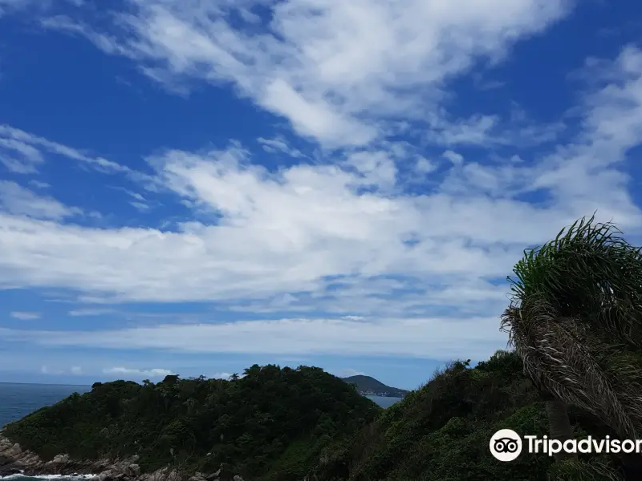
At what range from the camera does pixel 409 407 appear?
89.7 ft

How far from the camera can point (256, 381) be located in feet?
173

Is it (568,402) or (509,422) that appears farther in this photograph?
(509,422)

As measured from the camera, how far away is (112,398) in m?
58.5

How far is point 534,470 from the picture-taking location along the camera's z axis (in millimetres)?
14264

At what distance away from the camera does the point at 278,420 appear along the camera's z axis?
4791 cm

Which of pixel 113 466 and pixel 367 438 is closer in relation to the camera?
pixel 367 438

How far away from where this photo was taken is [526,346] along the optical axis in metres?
8.76

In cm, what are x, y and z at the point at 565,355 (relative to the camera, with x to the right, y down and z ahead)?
(408, 193, 834)

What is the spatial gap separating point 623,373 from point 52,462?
56106mm

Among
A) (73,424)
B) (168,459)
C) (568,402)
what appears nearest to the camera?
(568,402)

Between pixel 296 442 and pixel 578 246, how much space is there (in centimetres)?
4159

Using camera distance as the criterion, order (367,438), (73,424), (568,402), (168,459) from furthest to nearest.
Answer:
(73,424)
(168,459)
(367,438)
(568,402)

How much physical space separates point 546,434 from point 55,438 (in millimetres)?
55748

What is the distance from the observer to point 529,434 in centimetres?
1528

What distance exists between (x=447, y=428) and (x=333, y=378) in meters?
32.0

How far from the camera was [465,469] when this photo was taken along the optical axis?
1659 centimetres

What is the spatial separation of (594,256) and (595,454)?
519cm

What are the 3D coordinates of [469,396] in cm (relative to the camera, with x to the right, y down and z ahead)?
(747, 785, 2497)

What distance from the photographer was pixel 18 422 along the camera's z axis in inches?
2178

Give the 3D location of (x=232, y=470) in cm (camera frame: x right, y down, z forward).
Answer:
(-774, 2003, 4275)

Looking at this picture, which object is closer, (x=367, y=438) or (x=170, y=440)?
(x=367, y=438)

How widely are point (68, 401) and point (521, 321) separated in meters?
62.7
